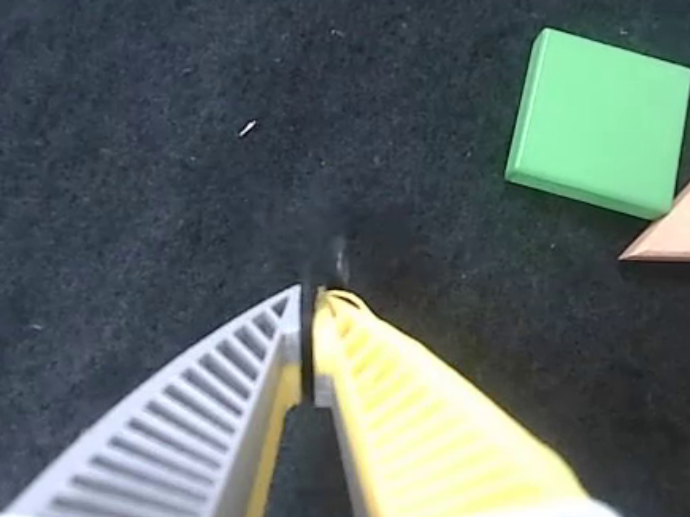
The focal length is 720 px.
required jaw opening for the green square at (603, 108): 0.035 meters
